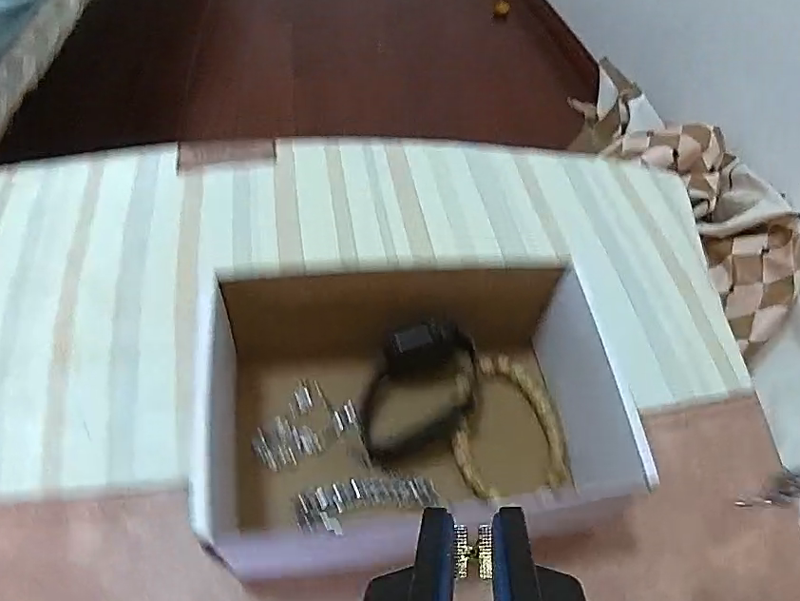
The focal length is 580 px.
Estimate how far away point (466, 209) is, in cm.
39.5
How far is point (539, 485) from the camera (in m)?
0.298
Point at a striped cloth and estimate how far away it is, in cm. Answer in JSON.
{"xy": [48, 363], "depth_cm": 27.4}
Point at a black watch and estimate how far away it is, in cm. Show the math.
Location: (424, 350)
Opposite edges: (397, 330), (434, 443)
Size in pixels = sqrt((434 - 397)^2 + (443 - 330)^2) = 119 px
Real size ≈ 5.9 cm
Depth = focal length * real size / size in pixels = 580 * 5.9 / 119 = 28.8 cm
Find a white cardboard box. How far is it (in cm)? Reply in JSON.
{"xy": [608, 454], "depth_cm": 26.5}
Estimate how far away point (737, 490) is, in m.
0.323
